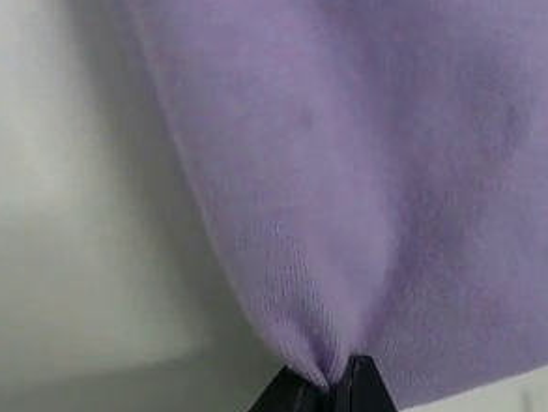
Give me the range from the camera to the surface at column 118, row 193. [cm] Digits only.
12.7

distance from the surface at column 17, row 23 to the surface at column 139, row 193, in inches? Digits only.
1.2

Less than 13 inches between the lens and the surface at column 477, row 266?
yes

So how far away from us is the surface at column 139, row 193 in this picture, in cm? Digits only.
12.8

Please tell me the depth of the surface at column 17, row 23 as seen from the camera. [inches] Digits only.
4.5

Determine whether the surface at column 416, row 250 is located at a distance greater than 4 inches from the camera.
yes

